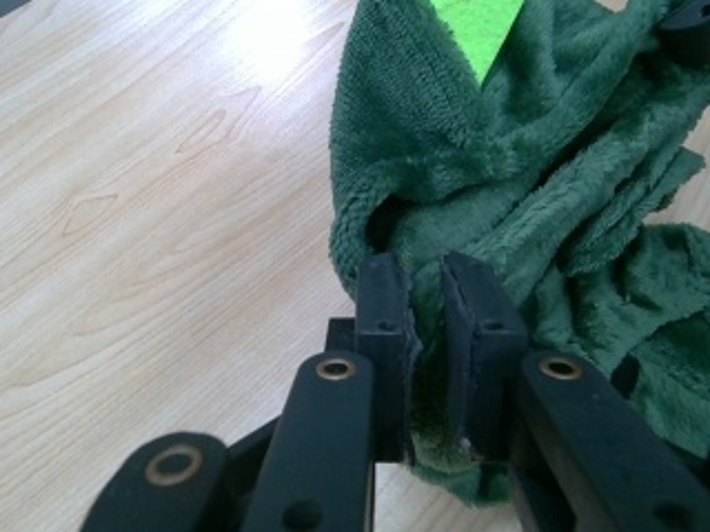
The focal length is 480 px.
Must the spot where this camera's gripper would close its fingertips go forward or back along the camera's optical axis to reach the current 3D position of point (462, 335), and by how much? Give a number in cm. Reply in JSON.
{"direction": "back", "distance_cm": 3.3}

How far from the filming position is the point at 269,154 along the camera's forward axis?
0.253 meters

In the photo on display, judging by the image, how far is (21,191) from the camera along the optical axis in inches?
9.99

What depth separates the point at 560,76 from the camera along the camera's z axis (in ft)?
0.359

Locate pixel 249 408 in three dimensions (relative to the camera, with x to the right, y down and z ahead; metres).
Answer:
(-0.042, 0.057, 0.192)

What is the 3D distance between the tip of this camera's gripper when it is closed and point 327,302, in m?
0.101

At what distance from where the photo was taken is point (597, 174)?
4.32 inches

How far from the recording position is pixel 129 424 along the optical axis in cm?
19.3

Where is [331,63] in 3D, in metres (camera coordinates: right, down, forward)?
(-0.013, -0.119, 0.282)

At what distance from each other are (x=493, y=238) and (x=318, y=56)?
8.78 inches

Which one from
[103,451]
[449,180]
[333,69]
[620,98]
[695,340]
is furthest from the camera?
[333,69]

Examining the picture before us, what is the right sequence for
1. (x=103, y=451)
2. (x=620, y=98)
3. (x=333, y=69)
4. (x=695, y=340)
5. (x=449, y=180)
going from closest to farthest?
(x=449, y=180) → (x=620, y=98) → (x=695, y=340) → (x=103, y=451) → (x=333, y=69)

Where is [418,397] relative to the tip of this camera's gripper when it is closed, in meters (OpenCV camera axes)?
(-0.001, 0.018, -0.020)

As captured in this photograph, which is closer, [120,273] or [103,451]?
[103,451]

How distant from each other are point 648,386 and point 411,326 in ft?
0.388

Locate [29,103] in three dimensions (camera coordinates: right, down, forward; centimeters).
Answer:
(-18.9, -9.5, 28.5)

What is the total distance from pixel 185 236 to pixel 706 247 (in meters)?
0.223

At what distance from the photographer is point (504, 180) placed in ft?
0.354

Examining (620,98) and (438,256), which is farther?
(620,98)

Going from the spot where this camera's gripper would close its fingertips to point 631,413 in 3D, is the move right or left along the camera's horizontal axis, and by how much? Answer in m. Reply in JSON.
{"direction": "right", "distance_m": 0.022}

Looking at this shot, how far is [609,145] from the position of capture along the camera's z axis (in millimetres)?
116

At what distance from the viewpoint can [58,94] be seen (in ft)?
0.942

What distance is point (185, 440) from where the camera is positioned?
6.1cm

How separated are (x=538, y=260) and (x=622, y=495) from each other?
0.066 m

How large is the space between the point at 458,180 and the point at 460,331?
3.5 cm

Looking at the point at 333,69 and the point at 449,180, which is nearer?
the point at 449,180
